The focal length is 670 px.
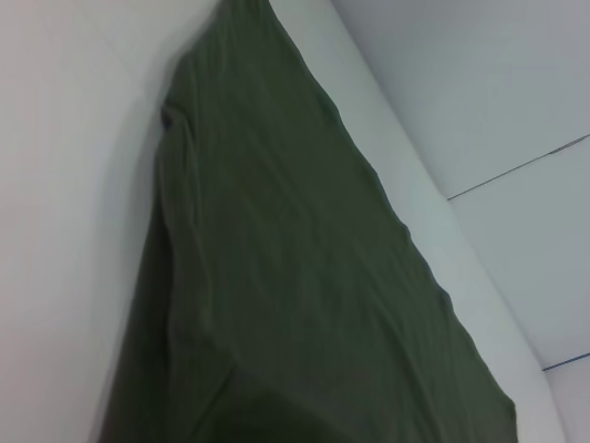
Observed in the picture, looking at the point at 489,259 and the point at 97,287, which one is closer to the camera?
the point at 97,287

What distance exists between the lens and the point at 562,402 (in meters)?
1.045

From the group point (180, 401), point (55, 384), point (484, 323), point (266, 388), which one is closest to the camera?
point (55, 384)

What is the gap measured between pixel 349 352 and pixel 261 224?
8.9cm

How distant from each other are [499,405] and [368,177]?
0.262 m

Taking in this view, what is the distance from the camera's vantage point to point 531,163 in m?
0.920

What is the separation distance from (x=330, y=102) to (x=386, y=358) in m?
0.233

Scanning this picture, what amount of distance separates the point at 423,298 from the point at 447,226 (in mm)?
322

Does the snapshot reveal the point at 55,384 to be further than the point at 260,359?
No

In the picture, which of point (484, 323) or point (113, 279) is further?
point (484, 323)

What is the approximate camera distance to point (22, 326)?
176 millimetres

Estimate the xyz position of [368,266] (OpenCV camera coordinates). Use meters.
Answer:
(0.051, 0.031, 0.468)

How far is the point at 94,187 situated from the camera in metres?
0.230

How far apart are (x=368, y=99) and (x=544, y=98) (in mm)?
264

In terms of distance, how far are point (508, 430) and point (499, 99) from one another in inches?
17.10

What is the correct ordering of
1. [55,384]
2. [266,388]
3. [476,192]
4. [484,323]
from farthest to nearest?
[476,192]
[484,323]
[266,388]
[55,384]

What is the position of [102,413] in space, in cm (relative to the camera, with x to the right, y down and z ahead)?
(-5.3, 5.3, 18.8)

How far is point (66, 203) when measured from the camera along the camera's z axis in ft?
0.699

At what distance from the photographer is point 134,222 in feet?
0.798

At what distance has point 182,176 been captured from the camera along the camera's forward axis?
0.280 metres

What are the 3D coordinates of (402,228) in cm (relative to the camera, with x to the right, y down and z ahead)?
(9.6, 0.6, 60.3)

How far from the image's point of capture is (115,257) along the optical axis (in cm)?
22.4

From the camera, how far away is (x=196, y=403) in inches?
8.62
